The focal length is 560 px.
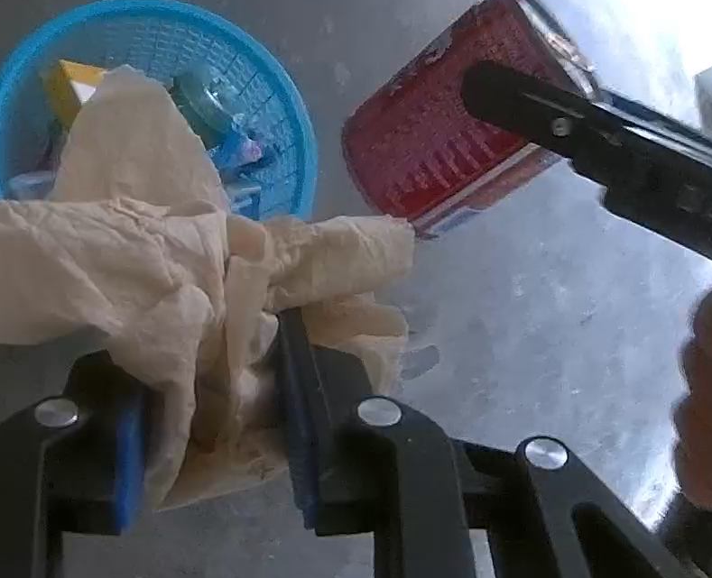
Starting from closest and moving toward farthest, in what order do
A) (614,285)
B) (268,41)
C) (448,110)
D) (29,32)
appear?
1. (448,110)
2. (29,32)
3. (268,41)
4. (614,285)

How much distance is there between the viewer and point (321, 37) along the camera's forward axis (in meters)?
0.695

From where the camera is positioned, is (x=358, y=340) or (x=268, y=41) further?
(x=268, y=41)

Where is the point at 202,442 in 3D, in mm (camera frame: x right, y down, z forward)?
(-29, 32, 105)

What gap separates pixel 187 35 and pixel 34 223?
361 mm

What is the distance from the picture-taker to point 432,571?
0.189 ft

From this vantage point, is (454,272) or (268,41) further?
(454,272)

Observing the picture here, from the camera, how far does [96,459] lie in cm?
7.0

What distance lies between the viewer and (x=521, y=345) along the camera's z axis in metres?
0.793

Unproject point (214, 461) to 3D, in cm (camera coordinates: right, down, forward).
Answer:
(-2.6, 3.5, 10.5)

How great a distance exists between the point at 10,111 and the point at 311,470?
1.229 ft

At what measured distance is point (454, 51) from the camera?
17.2cm

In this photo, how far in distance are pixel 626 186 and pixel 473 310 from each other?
634 millimetres

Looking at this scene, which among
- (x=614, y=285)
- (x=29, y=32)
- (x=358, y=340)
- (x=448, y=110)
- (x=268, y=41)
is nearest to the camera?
(x=358, y=340)

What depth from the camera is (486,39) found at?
16.6 cm

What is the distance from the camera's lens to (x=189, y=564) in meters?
0.542

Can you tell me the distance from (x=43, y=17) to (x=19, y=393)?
434 millimetres

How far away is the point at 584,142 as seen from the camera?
0.135 meters

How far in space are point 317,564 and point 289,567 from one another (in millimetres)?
35

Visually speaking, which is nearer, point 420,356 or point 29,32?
point 29,32

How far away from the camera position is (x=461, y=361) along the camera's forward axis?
0.735 m

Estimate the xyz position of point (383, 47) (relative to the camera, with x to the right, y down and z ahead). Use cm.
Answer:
(4.9, -34.1, 74.4)

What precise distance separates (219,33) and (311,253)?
13.57 inches
